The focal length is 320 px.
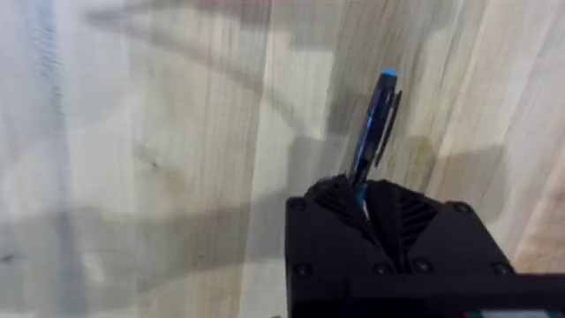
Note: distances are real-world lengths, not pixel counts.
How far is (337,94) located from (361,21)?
0.159 ft

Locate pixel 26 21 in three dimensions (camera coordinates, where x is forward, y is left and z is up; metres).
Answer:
(0.208, 0.164, 0.091)

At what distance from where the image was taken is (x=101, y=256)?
0.896ft

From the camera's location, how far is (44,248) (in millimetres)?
270

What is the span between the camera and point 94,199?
25.5 centimetres

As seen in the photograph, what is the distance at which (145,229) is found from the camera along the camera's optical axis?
264mm

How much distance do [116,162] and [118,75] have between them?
0.065 meters

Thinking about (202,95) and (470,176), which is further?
(470,176)

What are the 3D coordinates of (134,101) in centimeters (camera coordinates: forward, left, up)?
(22.7, 10.3, 4.3)

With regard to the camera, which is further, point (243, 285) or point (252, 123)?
point (243, 285)

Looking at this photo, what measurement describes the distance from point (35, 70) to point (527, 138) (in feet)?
1.163

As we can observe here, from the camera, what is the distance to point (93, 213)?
259 millimetres

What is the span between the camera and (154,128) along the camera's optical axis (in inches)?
9.23

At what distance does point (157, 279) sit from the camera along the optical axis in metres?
0.282

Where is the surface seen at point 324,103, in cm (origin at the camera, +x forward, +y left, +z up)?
(22.9, -3.2, 4.2)

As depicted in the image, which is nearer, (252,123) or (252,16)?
(252,16)

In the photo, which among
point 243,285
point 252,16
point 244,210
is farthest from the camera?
point 243,285

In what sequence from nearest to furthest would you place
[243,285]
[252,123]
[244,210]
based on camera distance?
[252,123] → [244,210] → [243,285]

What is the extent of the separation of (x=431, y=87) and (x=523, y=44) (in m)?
0.064

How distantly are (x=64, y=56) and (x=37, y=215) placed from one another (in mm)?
131

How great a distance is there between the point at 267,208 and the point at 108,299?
0.560ft

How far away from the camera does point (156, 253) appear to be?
27.2 centimetres

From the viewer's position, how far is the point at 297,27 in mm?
211
